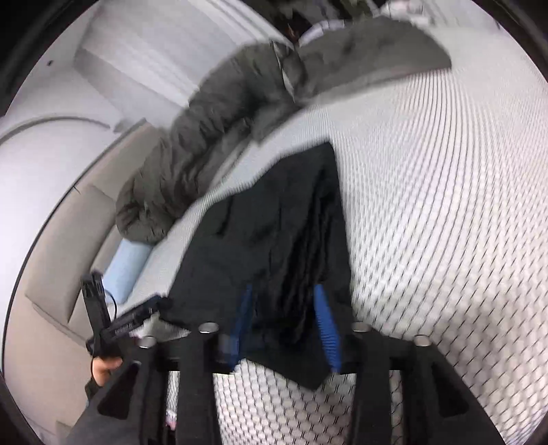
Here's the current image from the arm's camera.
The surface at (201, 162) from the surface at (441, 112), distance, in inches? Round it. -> ~29 inches
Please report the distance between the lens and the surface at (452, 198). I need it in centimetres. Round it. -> ~16 centimetres
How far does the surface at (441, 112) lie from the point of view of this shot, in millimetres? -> ~207 millimetres
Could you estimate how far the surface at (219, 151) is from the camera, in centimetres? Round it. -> ~69 centimetres
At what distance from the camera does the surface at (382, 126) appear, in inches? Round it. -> ~11 inches
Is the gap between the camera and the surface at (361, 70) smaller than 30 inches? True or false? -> true
